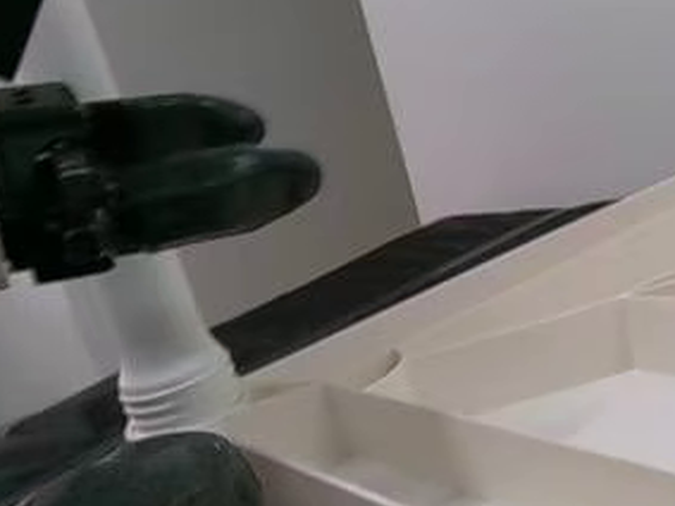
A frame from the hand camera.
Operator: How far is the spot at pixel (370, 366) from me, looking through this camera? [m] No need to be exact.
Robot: 0.45 m
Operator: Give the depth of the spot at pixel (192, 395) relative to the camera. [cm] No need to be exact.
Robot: 43 cm
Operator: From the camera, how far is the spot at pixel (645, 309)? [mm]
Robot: 399 mm
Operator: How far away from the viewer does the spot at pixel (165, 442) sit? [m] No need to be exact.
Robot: 0.09 m
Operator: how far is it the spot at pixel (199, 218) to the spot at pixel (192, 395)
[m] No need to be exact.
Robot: 0.11 m
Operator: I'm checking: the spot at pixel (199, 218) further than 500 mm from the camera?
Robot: no
